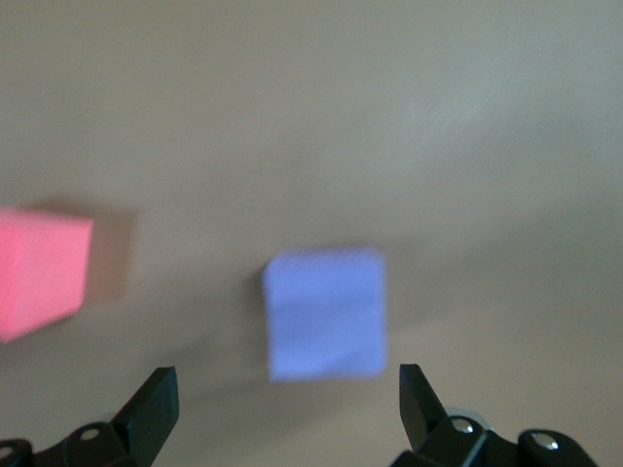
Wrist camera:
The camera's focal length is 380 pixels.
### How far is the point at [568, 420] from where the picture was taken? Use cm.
Close to 25.8 cm.

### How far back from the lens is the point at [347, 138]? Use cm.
It's about 25.0 cm away.

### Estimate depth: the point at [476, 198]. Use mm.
That's 250 mm.

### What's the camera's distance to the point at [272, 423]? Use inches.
That's 10.3 in.

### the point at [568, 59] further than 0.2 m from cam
Yes.

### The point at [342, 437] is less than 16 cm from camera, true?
No.

